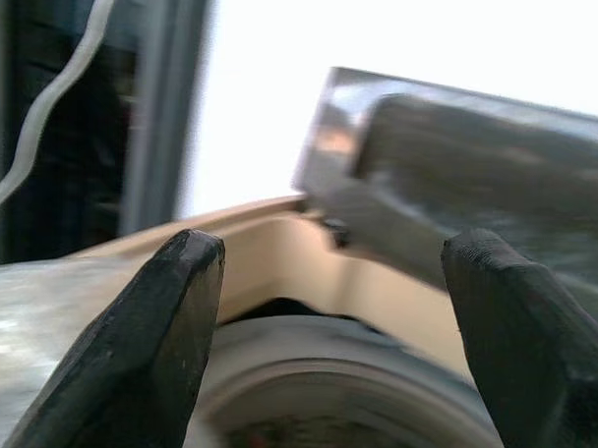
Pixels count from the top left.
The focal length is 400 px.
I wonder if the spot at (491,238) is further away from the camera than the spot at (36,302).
No
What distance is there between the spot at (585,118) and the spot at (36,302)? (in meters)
0.373
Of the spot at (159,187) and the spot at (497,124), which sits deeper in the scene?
spot at (159,187)
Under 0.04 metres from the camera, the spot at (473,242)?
No
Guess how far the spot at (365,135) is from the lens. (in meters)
0.392
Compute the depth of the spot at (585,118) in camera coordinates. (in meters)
0.295
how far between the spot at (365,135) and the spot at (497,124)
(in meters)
0.119
